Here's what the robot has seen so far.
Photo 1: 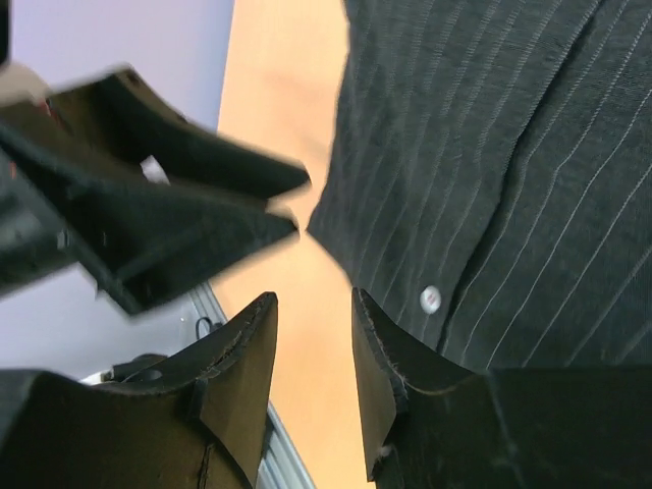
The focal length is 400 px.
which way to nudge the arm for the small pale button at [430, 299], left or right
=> Right
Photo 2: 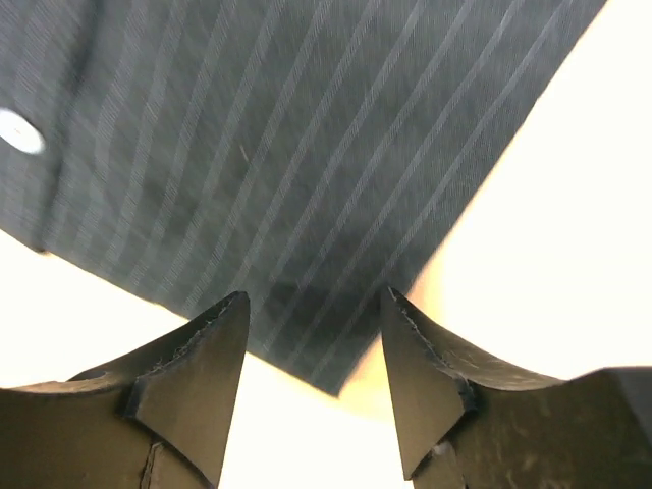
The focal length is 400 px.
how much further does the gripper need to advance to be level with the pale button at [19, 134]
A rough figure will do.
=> Approximately 5 centimeters
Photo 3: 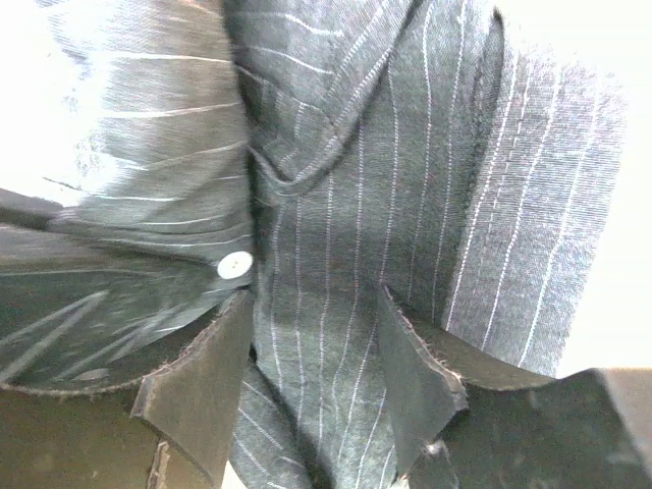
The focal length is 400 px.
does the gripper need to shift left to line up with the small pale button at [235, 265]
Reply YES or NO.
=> YES
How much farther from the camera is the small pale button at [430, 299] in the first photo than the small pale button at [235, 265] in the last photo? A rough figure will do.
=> 10 centimeters
